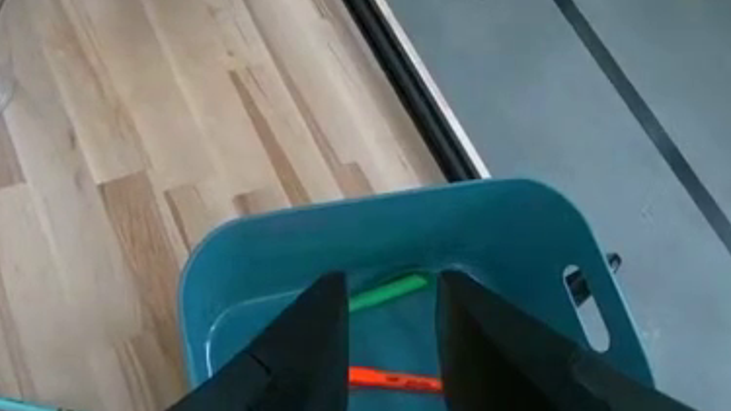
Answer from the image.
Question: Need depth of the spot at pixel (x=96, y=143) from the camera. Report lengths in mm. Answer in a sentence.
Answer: In camera coordinates, the spot at pixel (x=96, y=143) has a depth of 479 mm.

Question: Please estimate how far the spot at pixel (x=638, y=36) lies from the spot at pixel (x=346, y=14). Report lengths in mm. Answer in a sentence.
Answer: From the spot at pixel (x=638, y=36) to the spot at pixel (x=346, y=14) it is 1913 mm.

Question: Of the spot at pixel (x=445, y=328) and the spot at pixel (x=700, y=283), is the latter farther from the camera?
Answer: Yep.

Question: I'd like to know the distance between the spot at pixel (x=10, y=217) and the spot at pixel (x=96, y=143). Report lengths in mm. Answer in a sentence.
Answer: Taking depth into account, the spot at pixel (x=10, y=217) and the spot at pixel (x=96, y=143) are 83 mm apart.

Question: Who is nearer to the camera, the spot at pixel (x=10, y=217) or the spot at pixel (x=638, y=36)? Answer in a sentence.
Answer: Comparing how far the spot at pixel (x=10, y=217) and the spot at pixel (x=638, y=36) are from the camera, the nearer is the spot at pixel (x=10, y=217).

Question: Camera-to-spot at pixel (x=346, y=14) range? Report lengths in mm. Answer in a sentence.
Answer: Along the camera's viewing axis, the spot at pixel (x=346, y=14) is 612 mm out.

